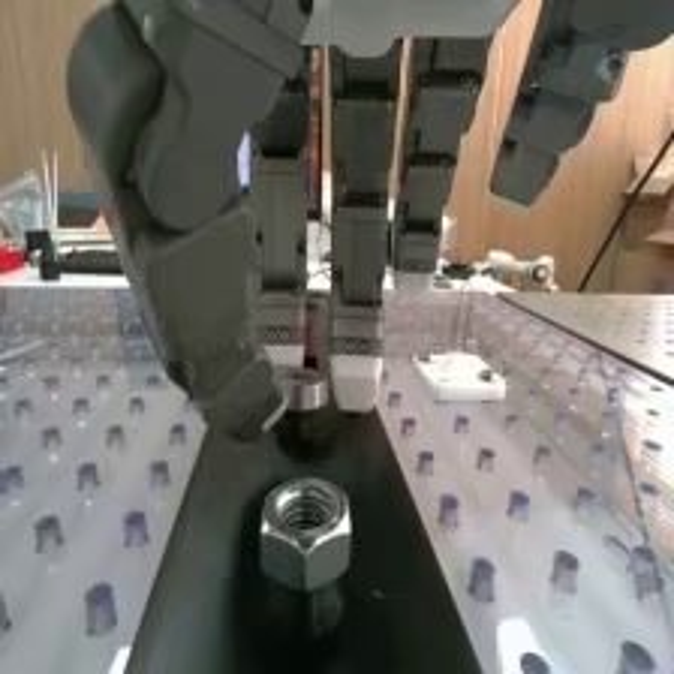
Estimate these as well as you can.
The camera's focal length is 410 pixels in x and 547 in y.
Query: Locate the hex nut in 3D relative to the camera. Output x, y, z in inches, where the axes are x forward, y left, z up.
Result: 3.1, 0.3, -1.1
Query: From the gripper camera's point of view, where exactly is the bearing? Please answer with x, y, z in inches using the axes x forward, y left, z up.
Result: 5.7, 0.5, -0.6
